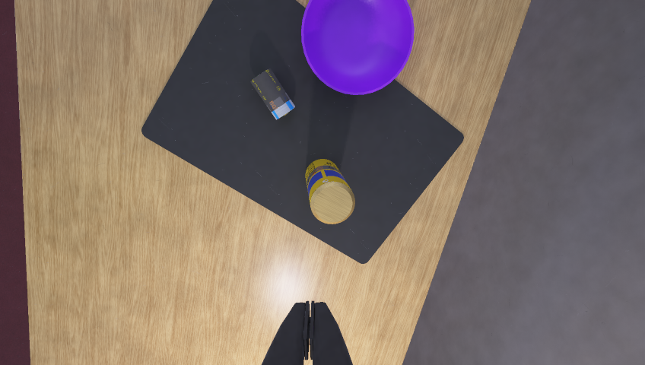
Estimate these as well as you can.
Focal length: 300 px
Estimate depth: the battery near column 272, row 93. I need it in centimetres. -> 40.8 cm.
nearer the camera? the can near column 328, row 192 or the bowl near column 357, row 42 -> The can.
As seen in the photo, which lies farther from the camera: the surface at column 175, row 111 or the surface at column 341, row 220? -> The surface at column 175, row 111.
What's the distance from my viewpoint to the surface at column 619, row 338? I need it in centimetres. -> 48.8 cm.
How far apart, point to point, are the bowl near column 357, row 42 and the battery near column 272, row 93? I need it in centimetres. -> 14.2 cm.
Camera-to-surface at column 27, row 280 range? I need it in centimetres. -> 48.5 cm.
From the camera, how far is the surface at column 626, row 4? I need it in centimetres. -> 56.9 cm.
